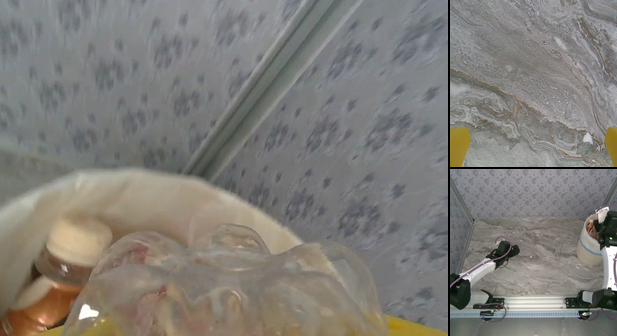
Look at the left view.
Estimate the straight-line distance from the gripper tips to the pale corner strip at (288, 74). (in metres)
0.424
